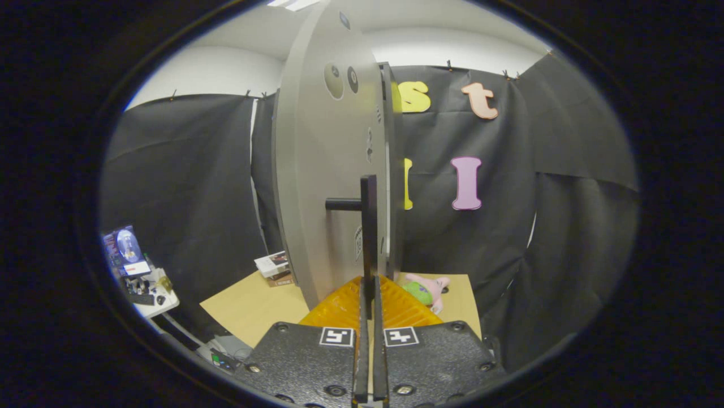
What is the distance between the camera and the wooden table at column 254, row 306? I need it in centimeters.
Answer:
It's roughly 60.2 centimeters from the lens.
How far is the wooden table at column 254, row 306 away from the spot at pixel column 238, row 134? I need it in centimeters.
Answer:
It comes to 128.2 centimeters.
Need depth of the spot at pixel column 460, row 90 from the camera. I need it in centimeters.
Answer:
Approximately 72.1 centimeters.
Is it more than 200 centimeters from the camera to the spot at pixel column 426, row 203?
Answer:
No.
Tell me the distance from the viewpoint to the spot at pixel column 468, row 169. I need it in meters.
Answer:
0.835 meters or so.
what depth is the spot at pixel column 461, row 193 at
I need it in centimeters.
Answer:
Maybe 87.8 centimeters.
